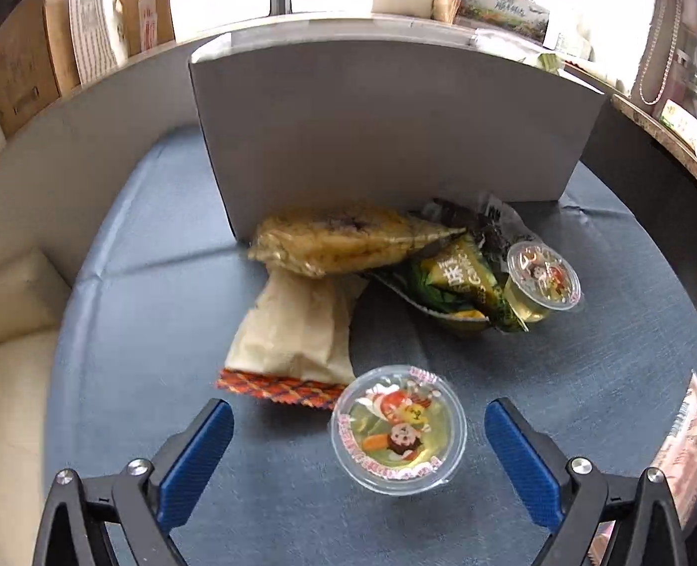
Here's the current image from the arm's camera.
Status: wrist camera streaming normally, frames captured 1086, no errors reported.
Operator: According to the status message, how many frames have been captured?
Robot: The status message reports that 1086 frames have been captured.
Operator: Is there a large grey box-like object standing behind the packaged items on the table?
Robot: Yes, a large grey box-like object stands behind the packaged items.
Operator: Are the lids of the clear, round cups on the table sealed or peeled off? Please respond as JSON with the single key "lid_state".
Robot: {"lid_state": "sealed"}
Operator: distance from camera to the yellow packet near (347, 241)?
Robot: Roughly 0.130 meters
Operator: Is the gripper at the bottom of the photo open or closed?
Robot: The gripper is open.
